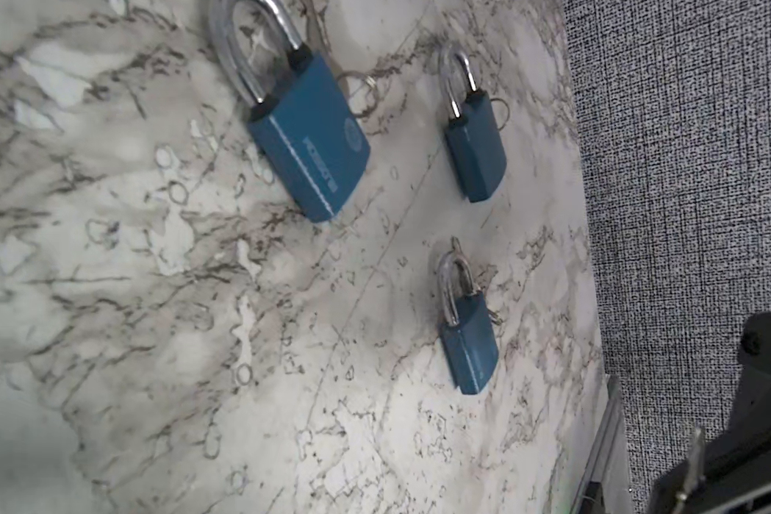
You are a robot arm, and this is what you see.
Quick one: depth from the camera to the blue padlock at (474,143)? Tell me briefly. The blue padlock at (474,143) sits about 9.7 inches away.
